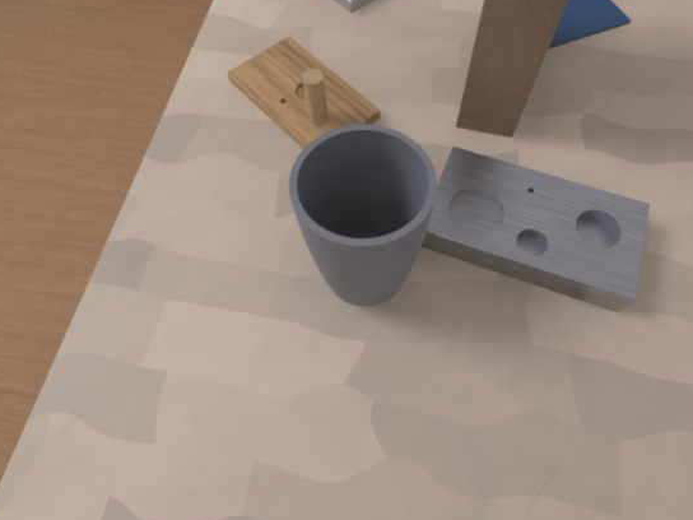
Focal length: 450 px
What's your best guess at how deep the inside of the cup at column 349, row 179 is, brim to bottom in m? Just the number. 0.090
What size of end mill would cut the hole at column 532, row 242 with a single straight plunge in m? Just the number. 0.020
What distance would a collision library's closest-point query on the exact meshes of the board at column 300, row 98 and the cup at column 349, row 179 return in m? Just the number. 0.067
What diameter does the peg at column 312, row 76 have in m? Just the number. 0.014
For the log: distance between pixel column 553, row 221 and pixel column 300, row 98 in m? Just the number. 0.214
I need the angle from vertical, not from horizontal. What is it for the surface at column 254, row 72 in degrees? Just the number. 90
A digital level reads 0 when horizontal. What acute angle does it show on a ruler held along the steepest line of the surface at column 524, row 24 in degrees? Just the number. 90
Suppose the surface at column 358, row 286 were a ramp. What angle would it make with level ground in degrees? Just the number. 85
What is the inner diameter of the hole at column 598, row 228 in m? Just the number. 0.029
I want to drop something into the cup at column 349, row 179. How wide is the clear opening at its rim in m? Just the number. 0.062
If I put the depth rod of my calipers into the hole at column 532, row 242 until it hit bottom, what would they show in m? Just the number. 0.009
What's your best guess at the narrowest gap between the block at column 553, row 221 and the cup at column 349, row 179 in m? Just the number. 0.009
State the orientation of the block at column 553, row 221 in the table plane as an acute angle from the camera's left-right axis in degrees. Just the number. 23
